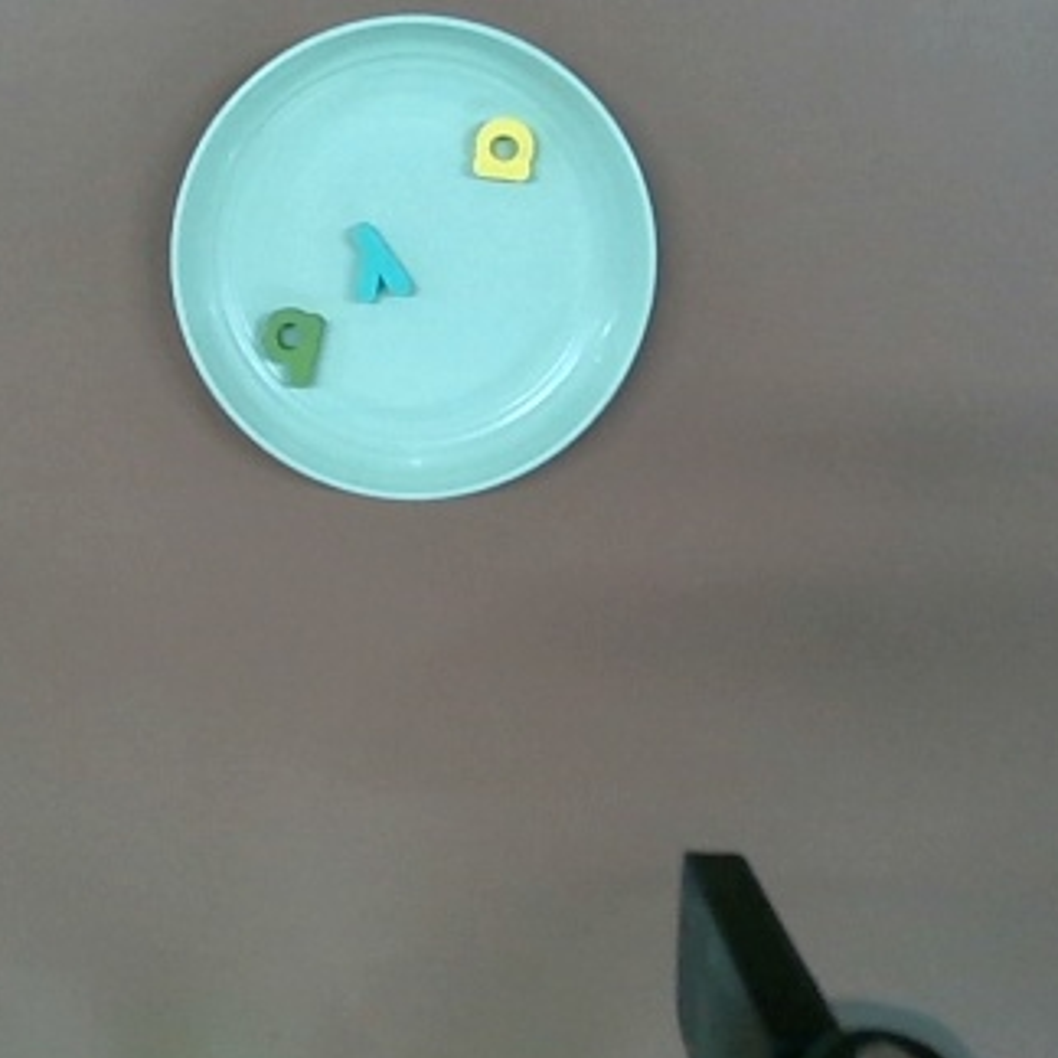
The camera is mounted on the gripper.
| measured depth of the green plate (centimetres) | 54.9 |
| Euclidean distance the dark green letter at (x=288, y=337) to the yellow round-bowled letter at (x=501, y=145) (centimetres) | 12.1 |
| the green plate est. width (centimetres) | 19.9 |
